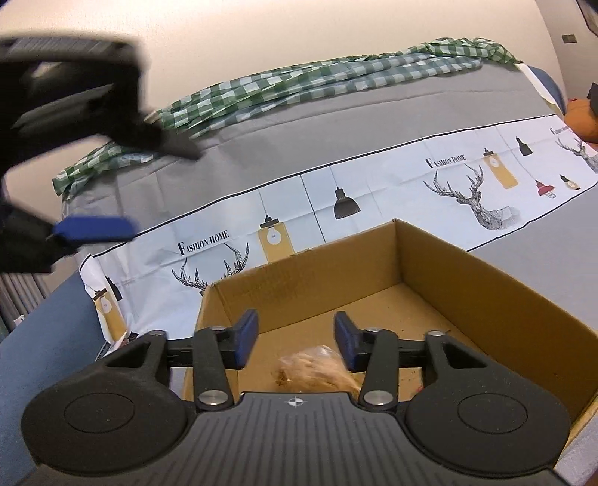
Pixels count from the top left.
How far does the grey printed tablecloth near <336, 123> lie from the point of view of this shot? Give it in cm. 60.8 cm.
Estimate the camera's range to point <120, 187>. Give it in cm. 56.5 cm.
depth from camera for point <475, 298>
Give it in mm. 243 mm.
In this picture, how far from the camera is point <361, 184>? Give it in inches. 23.9 in.
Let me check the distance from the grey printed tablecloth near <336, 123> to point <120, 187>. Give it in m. 0.541 m.
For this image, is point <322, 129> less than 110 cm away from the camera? Yes.
